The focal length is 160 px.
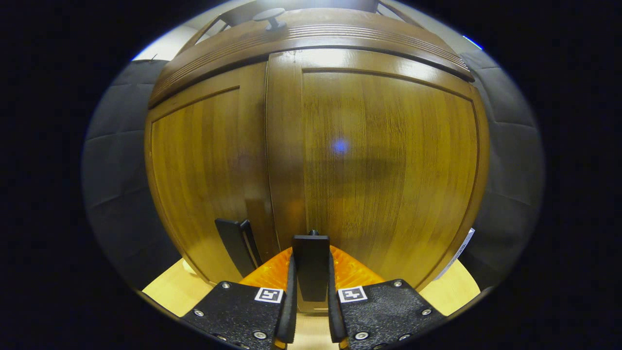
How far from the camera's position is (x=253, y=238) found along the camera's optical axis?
0.670ft

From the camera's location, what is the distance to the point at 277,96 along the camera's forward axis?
15.0cm

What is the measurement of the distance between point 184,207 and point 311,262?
241 mm

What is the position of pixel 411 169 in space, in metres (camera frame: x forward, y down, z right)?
(0.167, -0.014, 0.125)

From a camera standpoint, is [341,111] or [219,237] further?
[219,237]

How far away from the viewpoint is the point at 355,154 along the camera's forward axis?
0.549 ft

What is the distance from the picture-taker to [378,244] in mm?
197

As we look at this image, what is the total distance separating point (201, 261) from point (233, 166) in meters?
0.287

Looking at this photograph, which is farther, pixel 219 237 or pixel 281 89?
pixel 219 237

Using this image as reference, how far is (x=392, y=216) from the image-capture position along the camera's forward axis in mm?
186

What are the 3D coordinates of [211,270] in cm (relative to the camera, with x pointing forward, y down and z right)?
(24.6, 24.3, -23.6)

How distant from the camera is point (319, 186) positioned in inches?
7.10

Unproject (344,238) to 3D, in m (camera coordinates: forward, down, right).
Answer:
(0.194, 0.092, 0.044)

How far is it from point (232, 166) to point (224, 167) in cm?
1.4

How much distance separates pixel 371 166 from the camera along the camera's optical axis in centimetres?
17.0

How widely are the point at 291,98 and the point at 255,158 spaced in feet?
0.294

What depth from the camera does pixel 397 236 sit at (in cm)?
19.4

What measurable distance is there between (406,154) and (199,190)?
0.295 meters

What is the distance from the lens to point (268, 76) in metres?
0.143

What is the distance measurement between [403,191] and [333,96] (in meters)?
0.156
